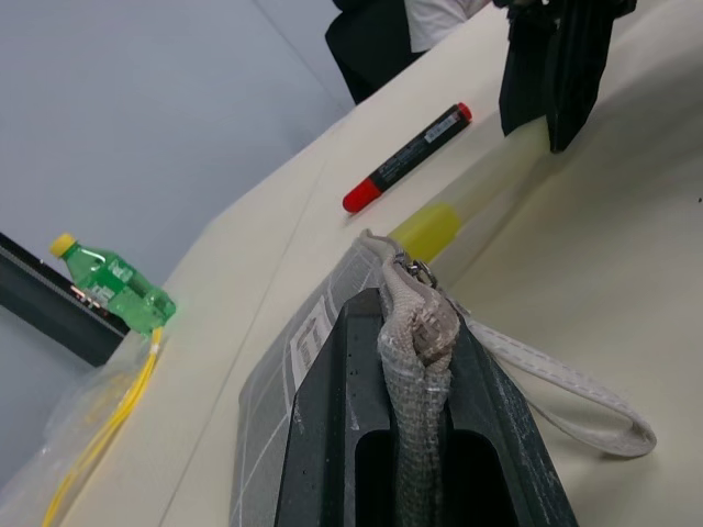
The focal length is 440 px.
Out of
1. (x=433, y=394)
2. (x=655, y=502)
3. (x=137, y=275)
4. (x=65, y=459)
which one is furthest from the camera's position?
(x=137, y=275)

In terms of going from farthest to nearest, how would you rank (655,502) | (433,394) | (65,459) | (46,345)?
(46,345)
(65,459)
(655,502)
(433,394)

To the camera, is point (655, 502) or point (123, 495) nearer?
point (655, 502)

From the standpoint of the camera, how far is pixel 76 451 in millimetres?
419

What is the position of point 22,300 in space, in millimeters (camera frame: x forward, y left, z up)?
(843, 639, -65)

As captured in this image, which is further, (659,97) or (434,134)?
(434,134)

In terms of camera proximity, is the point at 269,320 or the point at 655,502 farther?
the point at 269,320

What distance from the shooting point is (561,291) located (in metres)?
0.16

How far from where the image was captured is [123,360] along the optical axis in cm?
56.5

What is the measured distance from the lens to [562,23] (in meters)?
0.18

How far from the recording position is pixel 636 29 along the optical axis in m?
0.27

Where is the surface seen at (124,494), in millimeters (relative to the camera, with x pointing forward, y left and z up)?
(303, 158, -159)

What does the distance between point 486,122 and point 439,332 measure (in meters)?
0.30

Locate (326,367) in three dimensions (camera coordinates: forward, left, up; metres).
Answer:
(0.070, 0.004, -0.016)

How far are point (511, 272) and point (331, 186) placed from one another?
13.29 inches

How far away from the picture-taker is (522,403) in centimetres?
6.5

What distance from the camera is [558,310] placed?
0.16m

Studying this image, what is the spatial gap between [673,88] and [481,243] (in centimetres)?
11.2

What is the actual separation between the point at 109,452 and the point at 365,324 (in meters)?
0.41

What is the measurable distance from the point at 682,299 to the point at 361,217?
0.26 meters

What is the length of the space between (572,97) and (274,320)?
0.25 metres

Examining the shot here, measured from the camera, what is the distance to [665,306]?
0.429 feet

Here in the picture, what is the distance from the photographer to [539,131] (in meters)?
0.21
